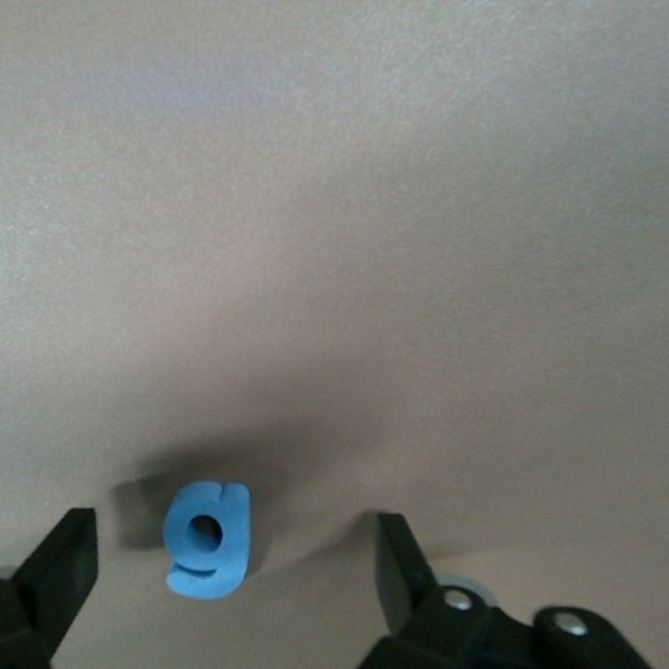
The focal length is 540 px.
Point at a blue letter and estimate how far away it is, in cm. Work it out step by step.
Position in the image: (208, 516)
Edge pixels: (206, 481), (206, 598)
Size in pixels = 598 − 481 = 117 px
True size ≈ 3.4 cm
Depth = focal length × true size / size in pixels = 540 × 3.4 / 117 = 15.7 cm
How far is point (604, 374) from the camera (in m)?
0.139
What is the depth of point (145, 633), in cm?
16.6
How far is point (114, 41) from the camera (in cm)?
12.8
